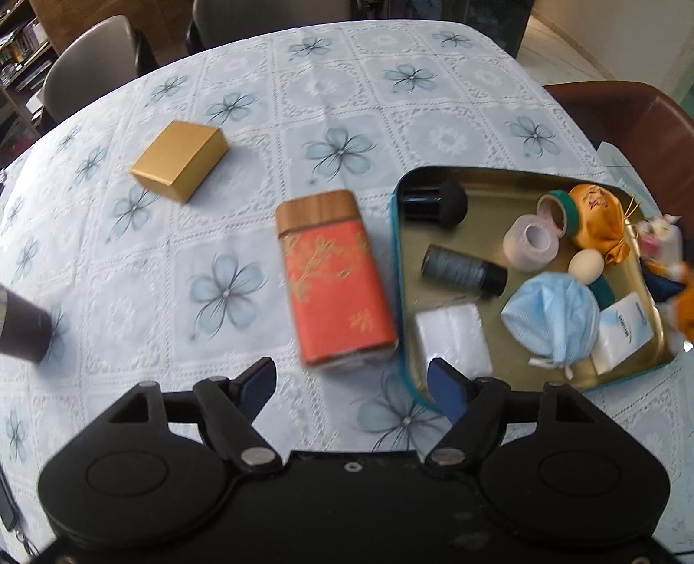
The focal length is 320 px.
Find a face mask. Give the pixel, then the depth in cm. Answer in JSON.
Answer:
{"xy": [553, 317], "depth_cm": 22.5}

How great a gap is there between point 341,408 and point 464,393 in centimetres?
15.4

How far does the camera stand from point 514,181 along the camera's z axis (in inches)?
11.39

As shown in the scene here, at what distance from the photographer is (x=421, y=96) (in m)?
0.369

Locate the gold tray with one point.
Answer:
(405, 277)

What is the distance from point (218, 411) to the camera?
77 mm

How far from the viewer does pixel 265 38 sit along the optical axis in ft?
1.490

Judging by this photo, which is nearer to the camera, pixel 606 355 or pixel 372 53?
pixel 606 355

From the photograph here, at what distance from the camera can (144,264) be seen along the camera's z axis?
0.950ft

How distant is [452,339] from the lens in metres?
0.232

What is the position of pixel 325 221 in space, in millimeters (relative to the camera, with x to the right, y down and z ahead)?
(-21, -45, 225)

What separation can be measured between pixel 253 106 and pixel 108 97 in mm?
409

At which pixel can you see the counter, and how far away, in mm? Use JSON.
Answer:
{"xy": [330, 109], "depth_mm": 360}

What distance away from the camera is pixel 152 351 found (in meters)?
0.257

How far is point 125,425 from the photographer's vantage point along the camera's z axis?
5.9cm

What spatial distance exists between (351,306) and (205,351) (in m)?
0.146

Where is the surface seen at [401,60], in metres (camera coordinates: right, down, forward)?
(0.070, -0.343, 0.405)

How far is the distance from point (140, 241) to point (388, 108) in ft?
1.091

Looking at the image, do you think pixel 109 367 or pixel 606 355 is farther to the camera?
pixel 109 367

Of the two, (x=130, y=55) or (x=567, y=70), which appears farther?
(x=567, y=70)
